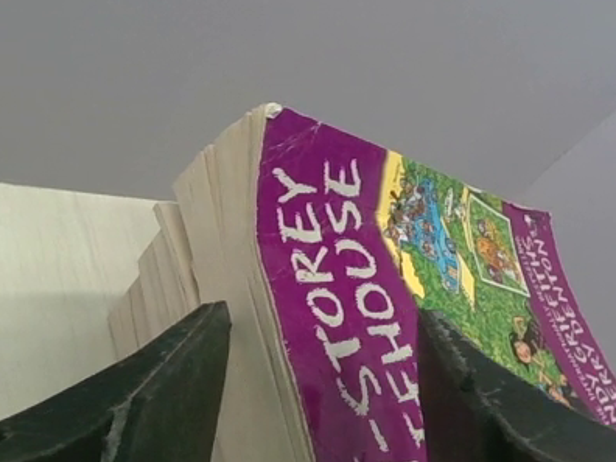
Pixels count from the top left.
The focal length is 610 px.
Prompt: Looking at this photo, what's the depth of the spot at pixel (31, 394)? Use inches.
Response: It's 7 in away.

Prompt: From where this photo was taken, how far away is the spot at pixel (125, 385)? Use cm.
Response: Approximately 10 cm.

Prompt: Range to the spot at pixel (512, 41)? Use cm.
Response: Looks like 54 cm.

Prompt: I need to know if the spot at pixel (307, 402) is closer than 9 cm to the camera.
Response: no

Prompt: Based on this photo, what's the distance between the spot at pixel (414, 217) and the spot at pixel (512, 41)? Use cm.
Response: They're about 42 cm apart.

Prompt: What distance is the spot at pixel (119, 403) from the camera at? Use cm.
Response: 9 cm from the camera.

